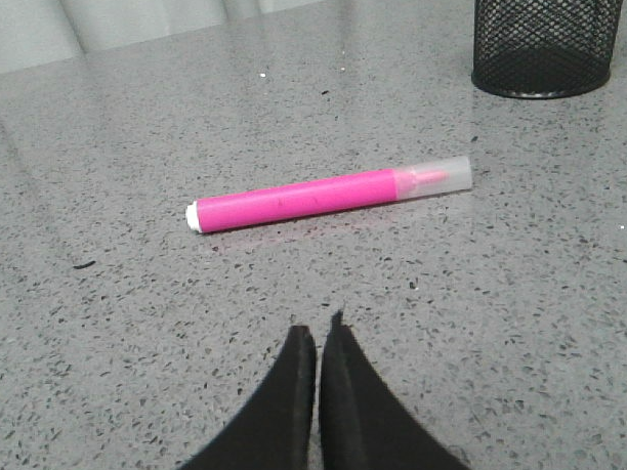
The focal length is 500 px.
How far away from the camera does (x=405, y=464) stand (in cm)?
6.6

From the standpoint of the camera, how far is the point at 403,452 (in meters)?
0.069

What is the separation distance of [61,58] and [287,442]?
57.0cm

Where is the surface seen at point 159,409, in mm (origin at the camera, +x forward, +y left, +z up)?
(164, 49, -55)

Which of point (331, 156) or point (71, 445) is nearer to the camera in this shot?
point (71, 445)

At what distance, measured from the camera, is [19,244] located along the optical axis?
10.13 inches

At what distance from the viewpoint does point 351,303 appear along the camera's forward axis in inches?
7.39

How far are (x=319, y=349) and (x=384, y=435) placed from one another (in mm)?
88

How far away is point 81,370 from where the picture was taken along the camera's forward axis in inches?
7.21

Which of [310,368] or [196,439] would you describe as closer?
[310,368]

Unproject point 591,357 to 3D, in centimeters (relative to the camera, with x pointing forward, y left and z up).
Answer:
(15.4, -8.4, -3.7)

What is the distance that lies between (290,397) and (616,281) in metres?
0.144

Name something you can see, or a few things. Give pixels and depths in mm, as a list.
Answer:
- pink pen (319, 198): 228 mm

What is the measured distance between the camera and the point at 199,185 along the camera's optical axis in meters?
0.277

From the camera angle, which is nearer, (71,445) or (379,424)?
(379,424)

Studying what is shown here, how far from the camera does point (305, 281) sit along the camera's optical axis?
201mm

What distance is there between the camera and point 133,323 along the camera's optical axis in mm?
198

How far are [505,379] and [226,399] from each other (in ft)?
0.282
